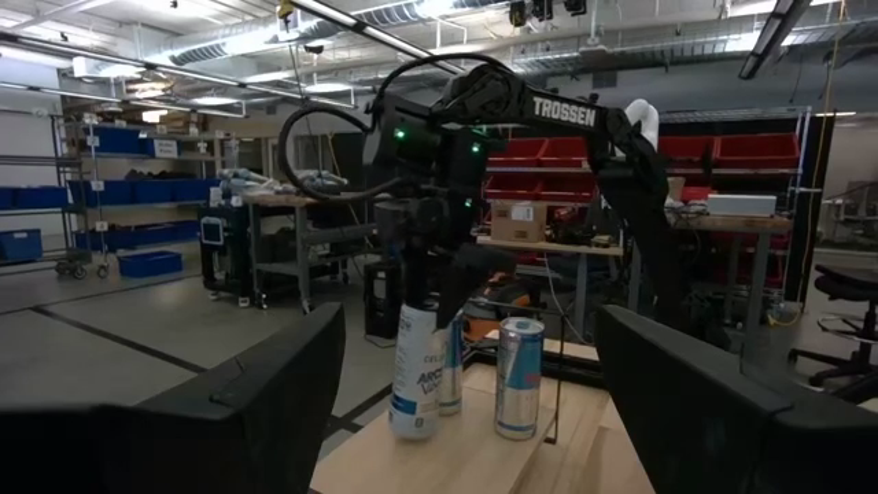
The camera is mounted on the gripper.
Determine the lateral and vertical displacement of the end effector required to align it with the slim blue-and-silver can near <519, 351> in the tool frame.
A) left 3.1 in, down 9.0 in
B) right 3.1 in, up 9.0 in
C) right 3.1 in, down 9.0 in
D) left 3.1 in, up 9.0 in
C
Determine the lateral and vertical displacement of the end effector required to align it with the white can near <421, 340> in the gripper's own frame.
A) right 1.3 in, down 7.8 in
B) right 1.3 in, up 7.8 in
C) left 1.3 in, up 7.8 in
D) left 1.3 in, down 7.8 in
D
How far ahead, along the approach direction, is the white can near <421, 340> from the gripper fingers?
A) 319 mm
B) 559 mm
A
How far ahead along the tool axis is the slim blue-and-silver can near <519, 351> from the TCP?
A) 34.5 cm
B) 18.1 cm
A
